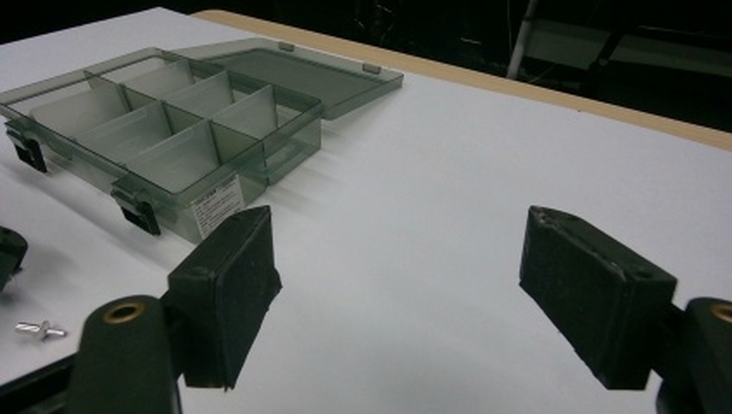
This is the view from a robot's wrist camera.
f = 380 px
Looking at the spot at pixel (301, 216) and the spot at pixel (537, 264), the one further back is the spot at pixel (301, 216).
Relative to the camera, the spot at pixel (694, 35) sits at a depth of 72.3 centimeters.
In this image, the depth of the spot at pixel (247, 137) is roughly 23.6 centimeters.
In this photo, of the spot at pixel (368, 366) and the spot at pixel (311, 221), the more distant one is the spot at pixel (311, 221).
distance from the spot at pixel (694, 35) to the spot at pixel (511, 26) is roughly 95.5 centimeters
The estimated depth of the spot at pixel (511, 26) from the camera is 157.7 centimeters.
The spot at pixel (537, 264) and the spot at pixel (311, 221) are 16.8 centimeters apart.
